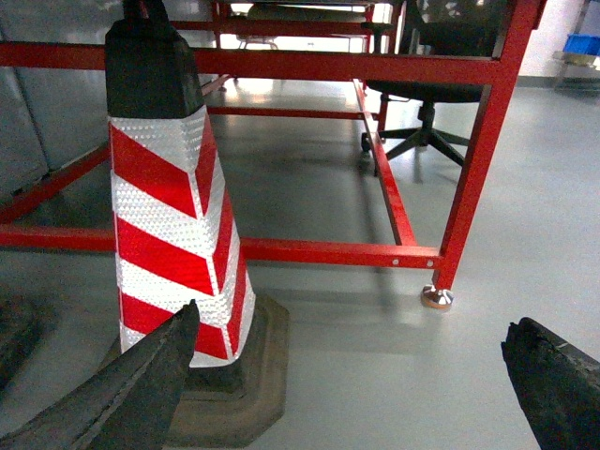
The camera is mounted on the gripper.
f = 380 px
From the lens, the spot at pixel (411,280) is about 41 inches away.
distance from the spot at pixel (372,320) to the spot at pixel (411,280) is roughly 8 inches
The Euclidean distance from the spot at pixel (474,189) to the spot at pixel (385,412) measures 19 inches.
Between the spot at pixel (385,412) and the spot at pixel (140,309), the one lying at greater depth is the spot at pixel (385,412).
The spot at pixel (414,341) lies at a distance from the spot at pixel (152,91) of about 28 inches.
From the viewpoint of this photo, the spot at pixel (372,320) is 36 inches away.
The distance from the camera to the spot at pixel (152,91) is 18 inches.
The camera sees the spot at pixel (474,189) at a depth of 31 inches.
